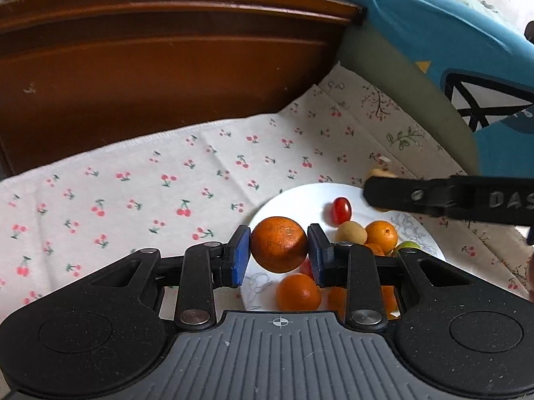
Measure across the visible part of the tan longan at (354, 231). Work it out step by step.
Real size ≈ 2.7 cm
Edge pixels: (336, 230), (367, 233)
Size in pixels = sqrt((367 - 336)^2 + (233 - 230)^2) = 31 px
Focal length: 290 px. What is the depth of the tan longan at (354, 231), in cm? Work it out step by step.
Distance from the camera = focal length * real size / size in pixels = 290 * 2.7 / 31 = 25.3 cm
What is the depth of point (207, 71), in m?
0.32
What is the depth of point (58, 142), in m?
0.27
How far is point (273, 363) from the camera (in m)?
0.05
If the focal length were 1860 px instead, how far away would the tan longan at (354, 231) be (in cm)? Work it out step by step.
Distance from the camera = focal length * real size / size in pixels = 1860 * 2.7 / 31 = 162.0 cm
